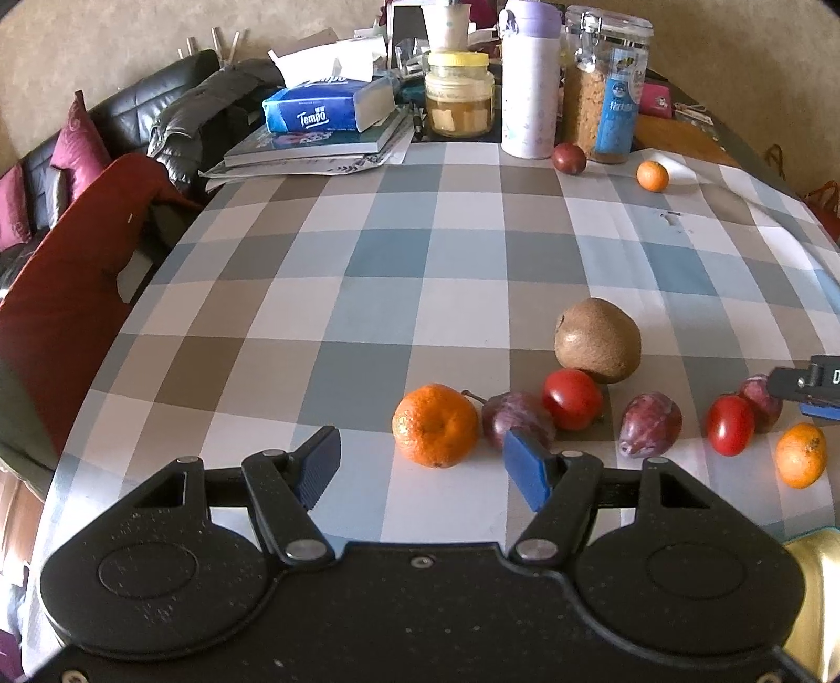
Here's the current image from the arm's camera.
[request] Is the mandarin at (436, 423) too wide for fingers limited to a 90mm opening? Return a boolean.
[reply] false
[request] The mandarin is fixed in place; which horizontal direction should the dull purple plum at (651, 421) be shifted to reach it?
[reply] left
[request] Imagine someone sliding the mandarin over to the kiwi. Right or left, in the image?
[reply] right
